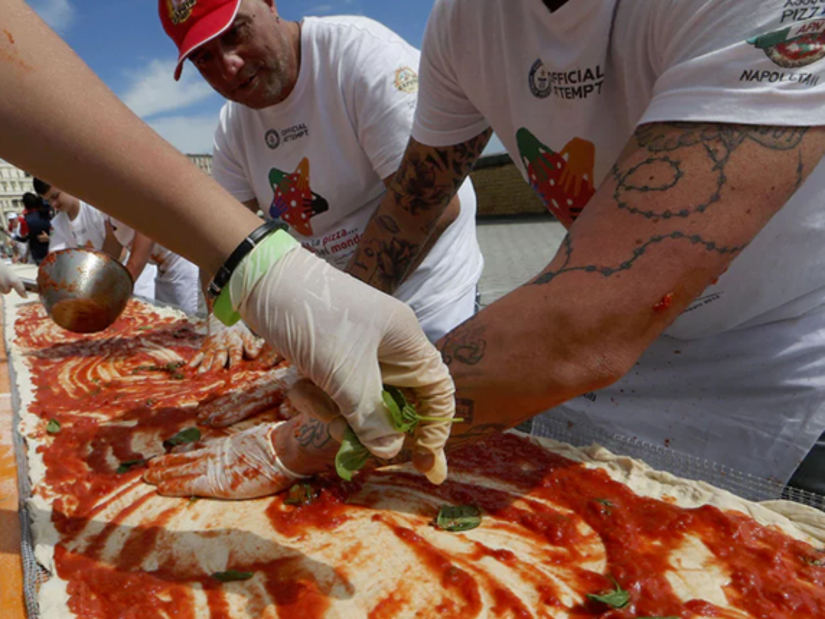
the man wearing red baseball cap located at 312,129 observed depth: 1.132 m
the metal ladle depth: 1.090 m
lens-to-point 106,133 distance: 0.501 m
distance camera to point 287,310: 0.553 m
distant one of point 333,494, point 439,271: point 439,271
